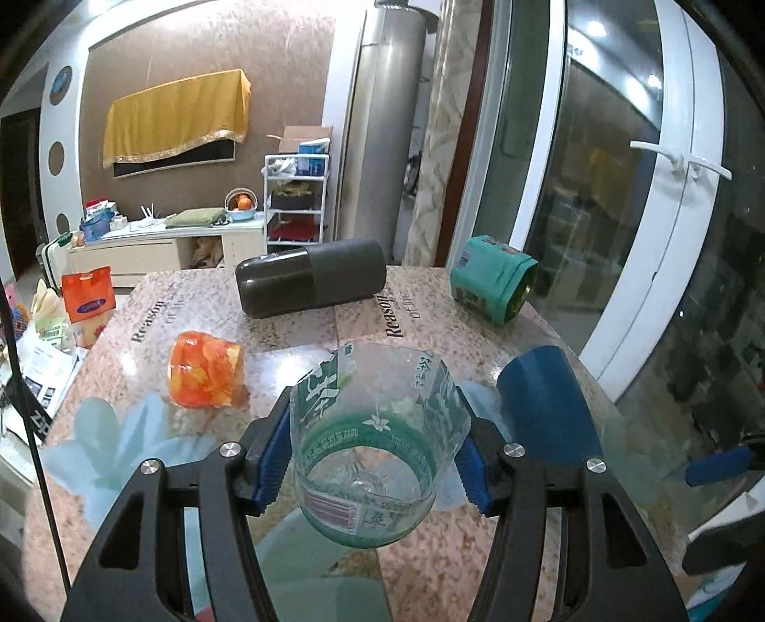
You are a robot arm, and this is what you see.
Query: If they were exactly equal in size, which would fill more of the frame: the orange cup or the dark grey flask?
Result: the orange cup
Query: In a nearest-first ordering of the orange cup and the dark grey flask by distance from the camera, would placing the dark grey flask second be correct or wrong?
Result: correct
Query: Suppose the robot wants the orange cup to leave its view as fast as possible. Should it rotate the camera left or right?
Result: right
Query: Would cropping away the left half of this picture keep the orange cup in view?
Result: no
